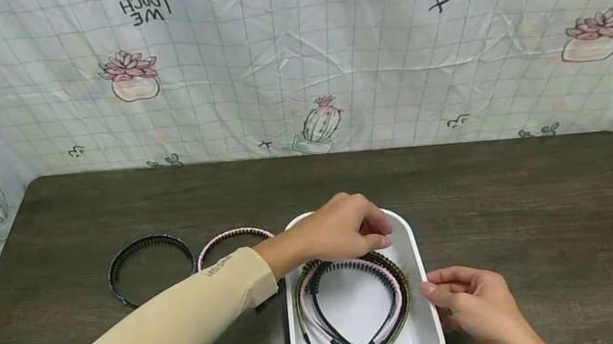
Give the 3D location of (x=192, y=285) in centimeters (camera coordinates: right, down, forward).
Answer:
(-10.4, 11.5, 37.9)

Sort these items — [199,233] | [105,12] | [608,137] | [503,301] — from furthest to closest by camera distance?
[608,137] > [199,233] > [105,12] > [503,301]

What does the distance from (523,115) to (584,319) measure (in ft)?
1.132

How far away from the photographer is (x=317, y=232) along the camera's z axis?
0.451m

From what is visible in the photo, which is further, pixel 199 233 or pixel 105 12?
pixel 199 233

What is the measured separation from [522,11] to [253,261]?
470mm

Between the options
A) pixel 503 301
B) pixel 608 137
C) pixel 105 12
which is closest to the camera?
pixel 503 301

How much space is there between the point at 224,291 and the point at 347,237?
5.83 inches

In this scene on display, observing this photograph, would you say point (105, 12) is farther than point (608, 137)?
No

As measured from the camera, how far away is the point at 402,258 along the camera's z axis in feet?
1.873

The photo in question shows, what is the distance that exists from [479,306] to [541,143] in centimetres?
43.2

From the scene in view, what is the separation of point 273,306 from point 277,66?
356 millimetres

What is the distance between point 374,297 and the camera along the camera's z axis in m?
0.564

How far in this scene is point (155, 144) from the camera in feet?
2.301

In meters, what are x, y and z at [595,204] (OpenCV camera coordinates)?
(0.410, 0.056, 0.665)

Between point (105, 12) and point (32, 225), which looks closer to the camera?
point (105, 12)

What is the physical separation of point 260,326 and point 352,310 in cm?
12.2

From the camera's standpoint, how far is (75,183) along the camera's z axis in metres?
0.715

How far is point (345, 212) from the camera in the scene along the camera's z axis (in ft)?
1.557

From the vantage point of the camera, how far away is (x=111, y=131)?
0.668 m

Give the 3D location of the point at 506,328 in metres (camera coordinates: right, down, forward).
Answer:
(0.185, 0.162, 0.408)

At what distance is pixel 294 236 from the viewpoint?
446 mm

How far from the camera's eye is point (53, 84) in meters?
0.590
